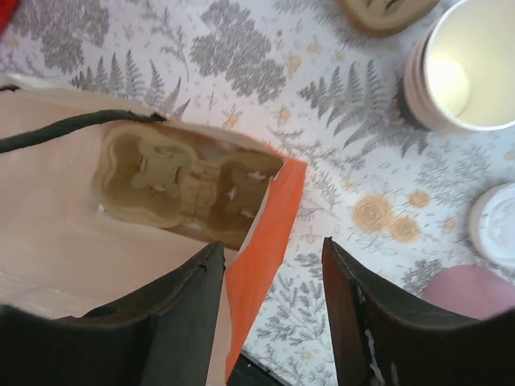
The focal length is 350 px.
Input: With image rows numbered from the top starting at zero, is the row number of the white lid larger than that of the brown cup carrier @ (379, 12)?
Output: Yes
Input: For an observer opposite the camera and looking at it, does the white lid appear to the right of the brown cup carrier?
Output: No
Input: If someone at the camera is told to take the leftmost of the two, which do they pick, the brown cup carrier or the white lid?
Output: The brown cup carrier
